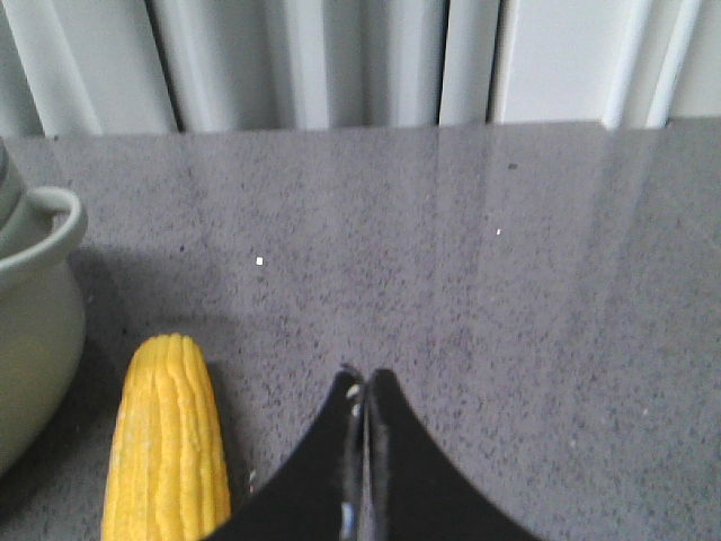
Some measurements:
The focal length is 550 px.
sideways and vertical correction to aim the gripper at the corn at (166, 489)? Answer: Left: 7.9cm, down: 9.4cm.
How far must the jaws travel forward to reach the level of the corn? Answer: 7.9cm.
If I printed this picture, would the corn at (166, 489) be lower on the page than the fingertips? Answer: Yes.
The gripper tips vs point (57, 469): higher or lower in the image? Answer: Higher.
